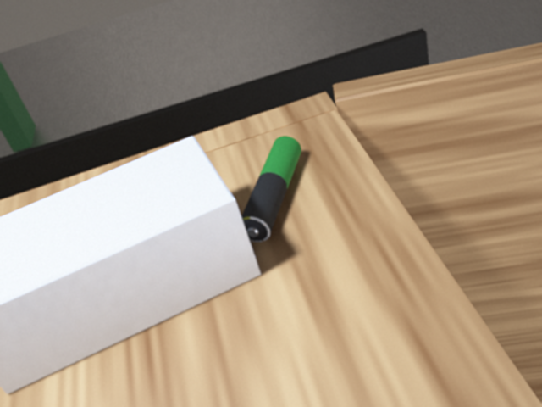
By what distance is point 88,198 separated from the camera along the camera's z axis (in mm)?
185

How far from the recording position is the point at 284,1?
160.03 inches

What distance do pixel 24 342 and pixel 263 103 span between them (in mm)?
1048

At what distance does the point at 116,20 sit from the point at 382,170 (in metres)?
4.570

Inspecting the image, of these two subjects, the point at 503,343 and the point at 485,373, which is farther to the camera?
the point at 503,343

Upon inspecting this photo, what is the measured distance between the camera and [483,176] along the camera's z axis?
27.9cm

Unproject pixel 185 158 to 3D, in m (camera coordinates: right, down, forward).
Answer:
(-0.026, -0.014, 0.190)

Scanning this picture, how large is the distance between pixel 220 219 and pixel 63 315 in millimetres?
49

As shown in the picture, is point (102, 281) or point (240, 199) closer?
point (102, 281)

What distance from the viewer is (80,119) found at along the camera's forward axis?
3433mm

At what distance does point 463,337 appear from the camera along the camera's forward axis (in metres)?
0.155

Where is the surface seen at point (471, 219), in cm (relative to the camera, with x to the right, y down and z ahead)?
(9.4, 0.7, 29.5)

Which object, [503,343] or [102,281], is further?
[503,343]

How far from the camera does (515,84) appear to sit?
0.821 feet

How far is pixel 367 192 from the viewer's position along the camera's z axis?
0.206 meters

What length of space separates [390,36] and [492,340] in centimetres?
338.1

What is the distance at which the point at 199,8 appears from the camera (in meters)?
4.321
